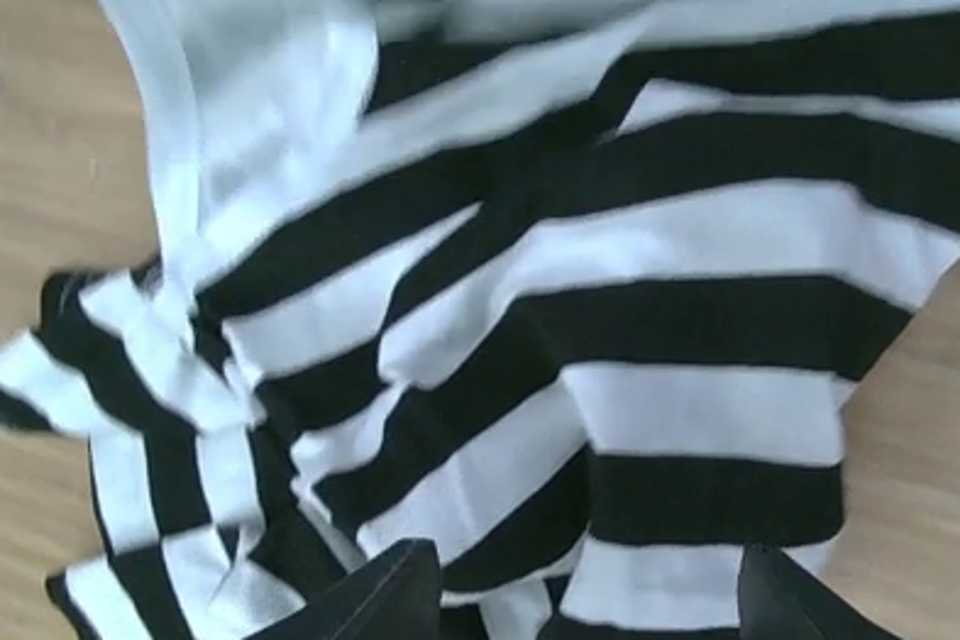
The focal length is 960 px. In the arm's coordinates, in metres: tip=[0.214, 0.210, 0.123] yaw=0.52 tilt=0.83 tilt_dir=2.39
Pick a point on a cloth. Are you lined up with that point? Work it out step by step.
Cloth: pixel (538, 304)
Spot straight below the gripper: (662, 518)
Gap right in the picture: about -0.031 m
Gap up in the picture: about 0.044 m
Picture right, in the arm's axes = (cos(yaw), sin(yaw)) = (cos(0.52), sin(0.52)) = (0.868, 0.497)
Picture up, in the arm's axes = (-sin(yaw), cos(yaw)) = (-0.497, 0.868)
Move = gap right * picture right + gap up * picture up = -0.031 * (0.868, 0.497) + 0.044 * (-0.497, 0.868) = (-0.049, 0.023) m
Target = tip + move = (0.214, 0.210) + (-0.049, 0.023) = (0.165, 0.233) m
Distance to move = sqrt((-0.049)^2 + 0.023^2) = 0.054 m
Lined up (within 0.02 m)? 0.054 >= 0.02, so no
